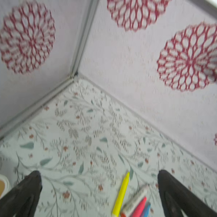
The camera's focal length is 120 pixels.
Work out whether, in its camera frame, the gripper shifts up or down to point straight at the yellow pen seen at <122, 193>.
Answer: down
how much left or right till im lined up with the yellow pen seen at <122, 193>
(in millimeters)
Answer: right 61 mm
If the hand keeps moving straight where it points, how far until the fingertips are level with the yellow pen seen at <122, 193>? (in millimeters)
Answer: 134 mm
